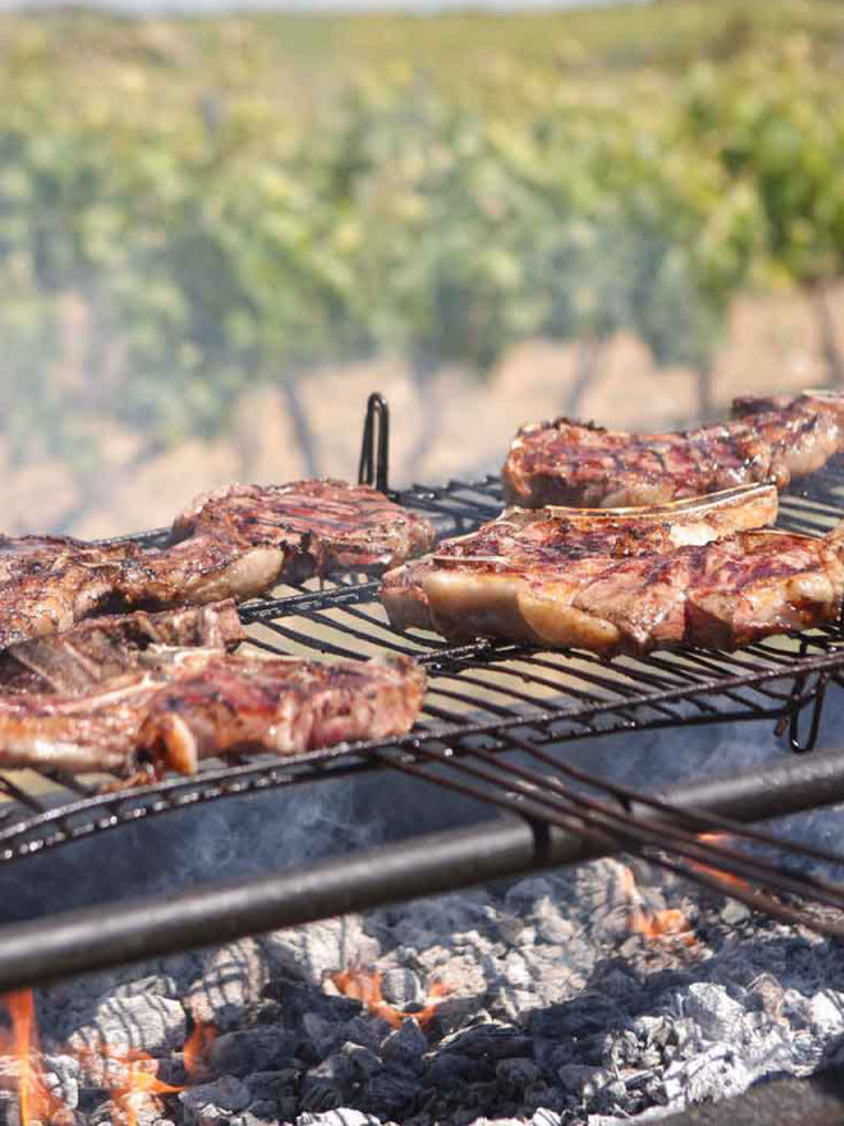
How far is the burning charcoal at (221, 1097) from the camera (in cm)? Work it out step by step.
Endpoints: (180, 1099), (252, 1099)
Real span ≈ 14.9 cm
Span in the image = 252 − 180 = 72 px
Focal length ≈ 1720 px
Depth = focal length × real span ÷ span in the image = 1720 × 14.9 ÷ 72 = 355.9 cm
